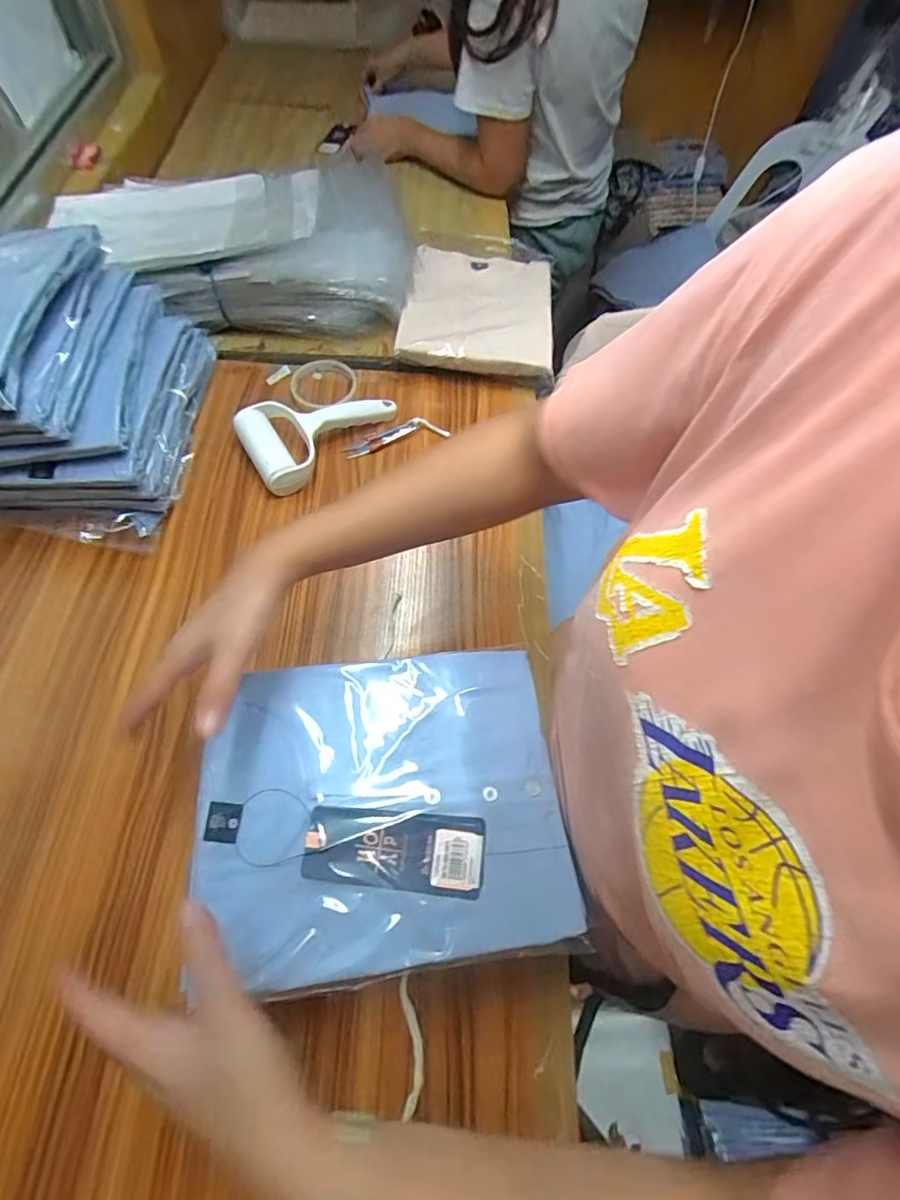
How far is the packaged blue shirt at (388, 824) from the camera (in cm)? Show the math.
Edges: (188, 881), (561, 814)
Physical size ≈ 26.9 cm
Apparent size = √((561 − 188)² + (881 − 814)²) = 379 px
Focal length ≈ 530 px
Distance = focal length × physical size ÷ apparent size = 530 × 26.9 ÷ 379 = 37.6 cm
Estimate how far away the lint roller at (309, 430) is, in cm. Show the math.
Edges: (259, 477), (392, 400)
Physical size ≈ 18.5 cm
Apparent size = √((392 − 259)² + (477 − 400)²) = 154 px
Distance = focal length × physical size ÷ apparent size = 530 × 18.5 ÷ 154 = 63.7 cm
